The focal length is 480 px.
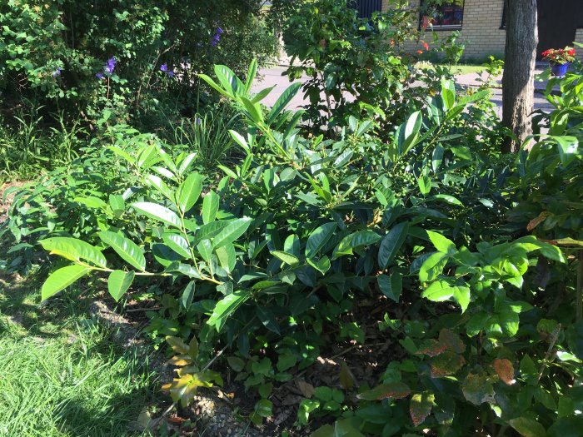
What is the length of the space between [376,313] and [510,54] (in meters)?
2.19

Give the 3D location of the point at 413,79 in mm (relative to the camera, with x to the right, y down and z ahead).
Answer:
(997, -1136, 3943)

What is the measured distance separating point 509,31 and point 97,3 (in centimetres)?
385

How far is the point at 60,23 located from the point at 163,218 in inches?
139

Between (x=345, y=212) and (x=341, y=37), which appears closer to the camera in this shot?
(x=345, y=212)

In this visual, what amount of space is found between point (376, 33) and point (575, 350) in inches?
126

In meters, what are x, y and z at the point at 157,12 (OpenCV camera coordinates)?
(-1.37, -2.10, 4.94)

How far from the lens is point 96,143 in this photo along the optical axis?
4133mm

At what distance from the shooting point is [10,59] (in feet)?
14.8

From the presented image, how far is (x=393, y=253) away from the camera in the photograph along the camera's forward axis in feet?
5.59

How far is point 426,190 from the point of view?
191 centimetres

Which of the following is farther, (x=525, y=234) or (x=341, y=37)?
(x=341, y=37)

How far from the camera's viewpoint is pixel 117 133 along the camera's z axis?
12.1 feet

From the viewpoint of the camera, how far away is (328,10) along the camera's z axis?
3.84 metres

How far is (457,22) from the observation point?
59.2 feet

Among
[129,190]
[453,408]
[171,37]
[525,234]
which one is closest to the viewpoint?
[453,408]

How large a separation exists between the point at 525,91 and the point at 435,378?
2.68 m

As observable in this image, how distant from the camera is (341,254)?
1.57 metres

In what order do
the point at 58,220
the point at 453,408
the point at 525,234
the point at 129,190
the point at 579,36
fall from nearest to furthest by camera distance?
the point at 453,408, the point at 525,234, the point at 129,190, the point at 58,220, the point at 579,36

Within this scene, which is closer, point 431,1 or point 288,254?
point 288,254

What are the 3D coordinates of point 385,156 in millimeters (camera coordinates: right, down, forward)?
(434, -289, 2234)

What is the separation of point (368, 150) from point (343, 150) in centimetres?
45

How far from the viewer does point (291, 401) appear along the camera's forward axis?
2133 mm
